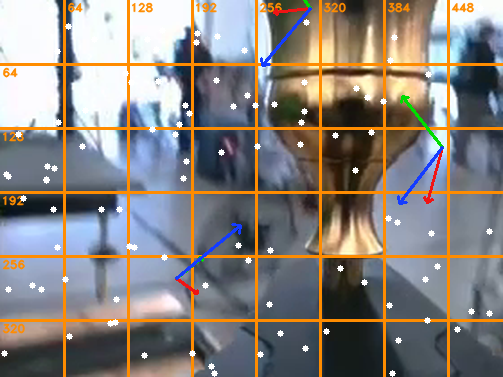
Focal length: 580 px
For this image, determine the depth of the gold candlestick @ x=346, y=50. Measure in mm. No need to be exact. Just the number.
86

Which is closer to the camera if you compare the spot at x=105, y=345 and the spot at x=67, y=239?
spot at x=105, y=345

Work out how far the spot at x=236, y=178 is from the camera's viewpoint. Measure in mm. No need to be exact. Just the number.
5061

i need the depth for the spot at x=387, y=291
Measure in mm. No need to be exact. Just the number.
86

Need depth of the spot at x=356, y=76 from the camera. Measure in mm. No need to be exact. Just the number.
87

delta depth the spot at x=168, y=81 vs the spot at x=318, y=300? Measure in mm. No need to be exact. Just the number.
5252

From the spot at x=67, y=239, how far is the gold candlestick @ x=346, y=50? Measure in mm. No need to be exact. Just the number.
3612

